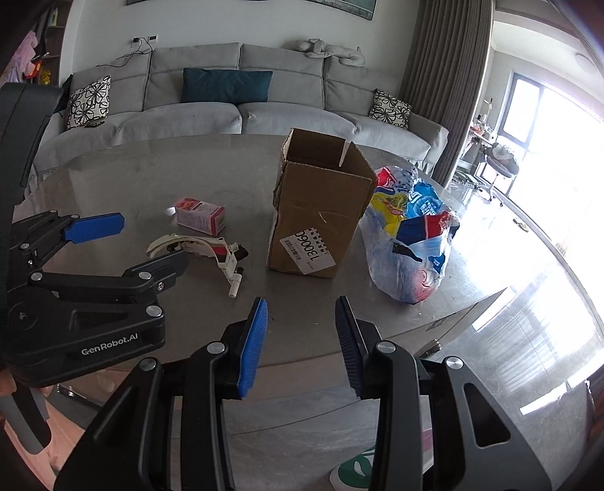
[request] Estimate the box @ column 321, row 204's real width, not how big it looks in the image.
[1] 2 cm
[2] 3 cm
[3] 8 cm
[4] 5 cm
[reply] 3
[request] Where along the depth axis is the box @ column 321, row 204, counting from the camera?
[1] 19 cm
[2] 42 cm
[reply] 1
